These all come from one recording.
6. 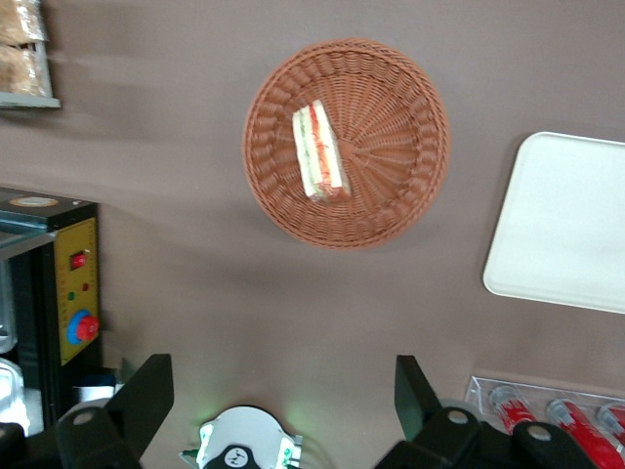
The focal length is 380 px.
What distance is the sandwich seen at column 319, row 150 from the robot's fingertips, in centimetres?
~37.8 cm
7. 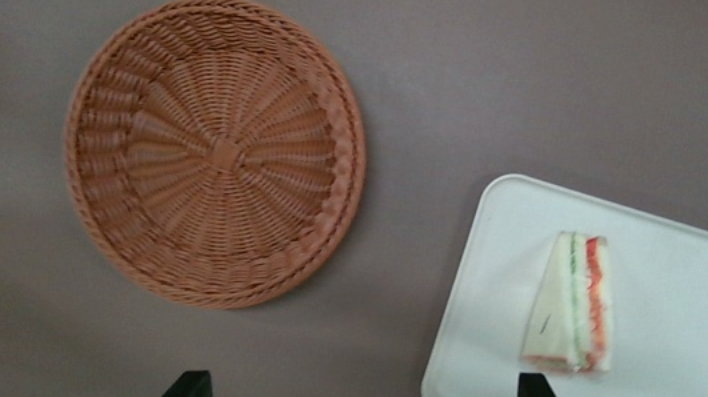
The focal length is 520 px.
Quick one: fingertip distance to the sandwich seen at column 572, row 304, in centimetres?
~40.3 cm
